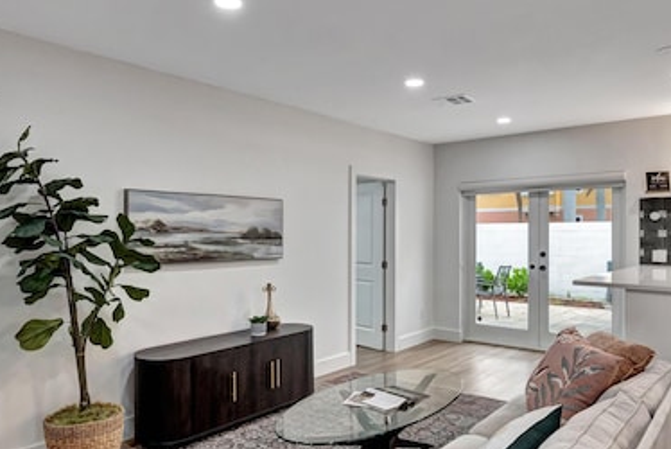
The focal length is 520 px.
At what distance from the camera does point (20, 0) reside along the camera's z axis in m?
2.71

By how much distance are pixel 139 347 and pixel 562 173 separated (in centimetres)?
483

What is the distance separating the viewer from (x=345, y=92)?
14.6 feet

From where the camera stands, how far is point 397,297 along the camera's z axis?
6.27 metres

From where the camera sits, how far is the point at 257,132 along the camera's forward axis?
4585mm

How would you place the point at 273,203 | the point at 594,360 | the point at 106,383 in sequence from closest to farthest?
the point at 594,360
the point at 106,383
the point at 273,203

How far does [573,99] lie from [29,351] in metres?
4.65

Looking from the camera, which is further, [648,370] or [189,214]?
[189,214]

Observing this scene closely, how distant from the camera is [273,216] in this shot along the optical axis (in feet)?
15.3

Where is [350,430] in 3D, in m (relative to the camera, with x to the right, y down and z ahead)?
(0.08, 1.05, 2.59)

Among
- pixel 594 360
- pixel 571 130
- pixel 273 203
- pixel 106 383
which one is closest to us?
pixel 594 360

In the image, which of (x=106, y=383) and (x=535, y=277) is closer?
(x=106, y=383)

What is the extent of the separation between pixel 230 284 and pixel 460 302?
353 cm

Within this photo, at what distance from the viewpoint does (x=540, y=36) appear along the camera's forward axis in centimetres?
323

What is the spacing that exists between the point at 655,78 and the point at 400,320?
12.0 feet

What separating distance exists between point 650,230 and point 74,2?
5529mm

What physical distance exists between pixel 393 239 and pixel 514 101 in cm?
221

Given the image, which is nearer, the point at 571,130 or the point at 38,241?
the point at 38,241

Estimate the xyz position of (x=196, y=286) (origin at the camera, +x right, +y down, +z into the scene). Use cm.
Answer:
(-110, 49, 404)

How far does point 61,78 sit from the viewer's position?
332 centimetres

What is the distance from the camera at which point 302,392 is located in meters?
4.34

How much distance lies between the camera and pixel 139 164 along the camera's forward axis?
3.71 m

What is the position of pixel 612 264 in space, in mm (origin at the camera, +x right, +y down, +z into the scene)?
(3070, 456, 5730)
